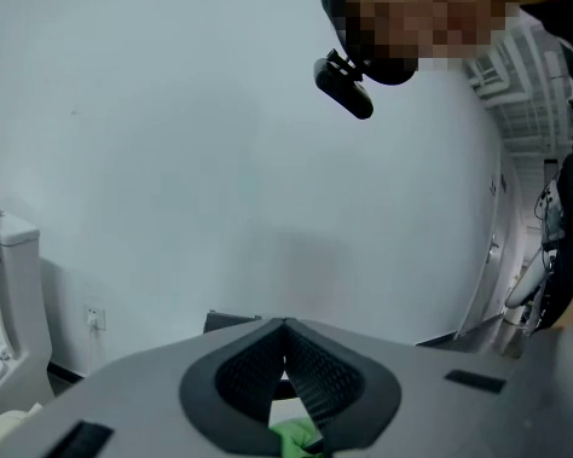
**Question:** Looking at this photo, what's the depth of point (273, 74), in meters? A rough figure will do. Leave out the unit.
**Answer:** 0.46

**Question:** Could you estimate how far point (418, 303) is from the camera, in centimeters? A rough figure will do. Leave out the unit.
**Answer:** 85

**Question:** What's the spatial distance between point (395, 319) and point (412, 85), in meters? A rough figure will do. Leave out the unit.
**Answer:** 1.18

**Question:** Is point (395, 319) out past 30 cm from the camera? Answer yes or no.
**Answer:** Yes.

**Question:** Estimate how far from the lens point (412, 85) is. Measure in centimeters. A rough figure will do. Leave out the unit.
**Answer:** 66

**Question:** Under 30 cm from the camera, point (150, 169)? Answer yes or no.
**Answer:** No.

